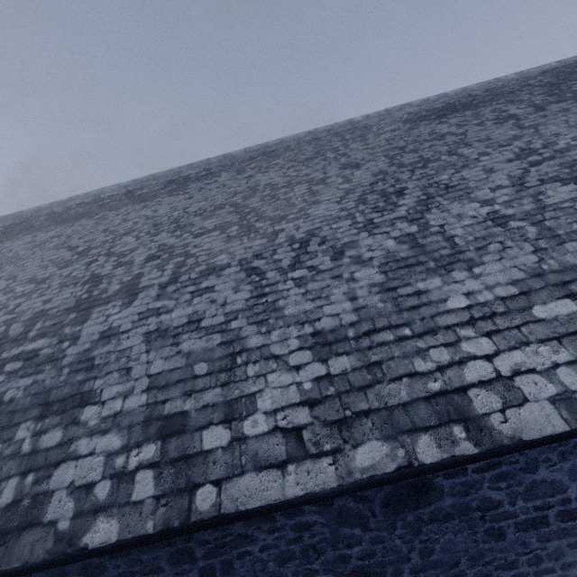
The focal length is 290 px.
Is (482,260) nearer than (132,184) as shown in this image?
Yes

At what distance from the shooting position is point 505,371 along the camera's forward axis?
11.3ft

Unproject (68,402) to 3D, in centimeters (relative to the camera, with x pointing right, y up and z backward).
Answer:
(-327, -170, -429)

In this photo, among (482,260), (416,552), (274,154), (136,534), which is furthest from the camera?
(274,154)

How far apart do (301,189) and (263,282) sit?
10.1ft

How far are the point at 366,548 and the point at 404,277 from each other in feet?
11.7

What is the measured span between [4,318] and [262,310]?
565cm

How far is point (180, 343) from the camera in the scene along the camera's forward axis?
182 inches

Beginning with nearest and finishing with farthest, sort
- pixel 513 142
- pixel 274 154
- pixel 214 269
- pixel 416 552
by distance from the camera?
pixel 416 552, pixel 214 269, pixel 513 142, pixel 274 154

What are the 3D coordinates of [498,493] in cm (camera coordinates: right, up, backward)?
(235, -230, -324)

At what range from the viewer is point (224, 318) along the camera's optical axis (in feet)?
15.6

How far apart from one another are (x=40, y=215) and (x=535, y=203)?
12.9m

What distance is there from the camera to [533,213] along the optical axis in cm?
501

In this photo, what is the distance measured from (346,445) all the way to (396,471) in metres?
0.54

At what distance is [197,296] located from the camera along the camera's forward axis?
17.1 ft

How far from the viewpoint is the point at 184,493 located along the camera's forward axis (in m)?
3.24

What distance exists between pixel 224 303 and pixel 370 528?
3.63m

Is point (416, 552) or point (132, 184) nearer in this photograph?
point (416, 552)

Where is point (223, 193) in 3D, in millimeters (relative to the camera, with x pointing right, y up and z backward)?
(-1768, 2573, -7805)

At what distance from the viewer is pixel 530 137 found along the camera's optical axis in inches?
256

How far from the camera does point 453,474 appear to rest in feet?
10.6

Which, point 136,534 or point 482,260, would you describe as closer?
point 136,534

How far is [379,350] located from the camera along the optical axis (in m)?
3.92
